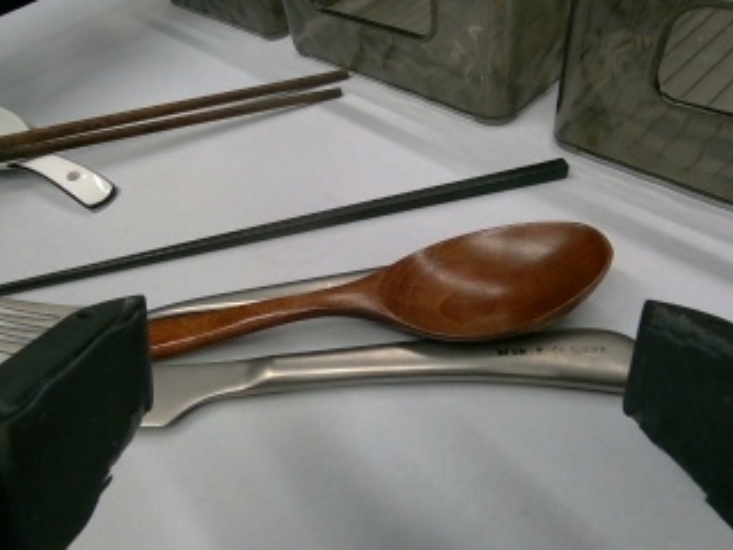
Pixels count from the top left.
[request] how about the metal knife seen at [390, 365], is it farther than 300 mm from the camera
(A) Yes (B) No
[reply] (B)
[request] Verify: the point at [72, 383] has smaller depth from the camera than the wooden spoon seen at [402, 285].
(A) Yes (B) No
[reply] (A)
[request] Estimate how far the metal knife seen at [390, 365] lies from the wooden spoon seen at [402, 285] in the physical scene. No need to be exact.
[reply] 24 mm
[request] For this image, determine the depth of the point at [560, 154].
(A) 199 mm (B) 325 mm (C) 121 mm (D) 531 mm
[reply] (A)
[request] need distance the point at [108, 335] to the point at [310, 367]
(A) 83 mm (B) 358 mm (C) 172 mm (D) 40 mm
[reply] (A)
